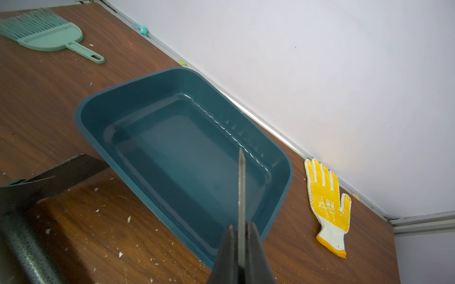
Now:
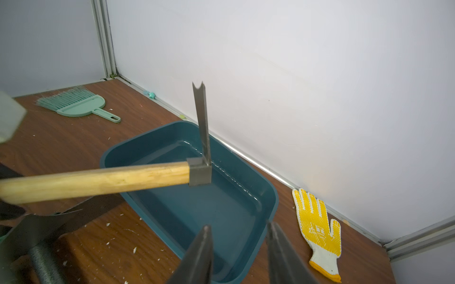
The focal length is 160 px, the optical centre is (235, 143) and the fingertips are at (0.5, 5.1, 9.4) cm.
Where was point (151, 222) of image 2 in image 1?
[142, 193]
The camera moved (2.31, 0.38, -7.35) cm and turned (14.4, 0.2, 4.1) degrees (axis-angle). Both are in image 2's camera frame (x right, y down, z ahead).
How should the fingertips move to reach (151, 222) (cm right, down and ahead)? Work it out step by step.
In image 1: (142, 193)
Lens distortion: small, but non-square pixels can throw off triangulation
Depth by eye ≈ 26.5 cm
Right of the camera ≈ -14.0 cm
Down from the camera ≈ 12.3 cm
Offset = (right, down, depth) - fingertips = (-14.0, 12.3, 26.5) - (0.5, 5.1, 9.4) = (-14.5, 7.2, 17.1) cm
If I closed now, would that point be between the fingertips? no
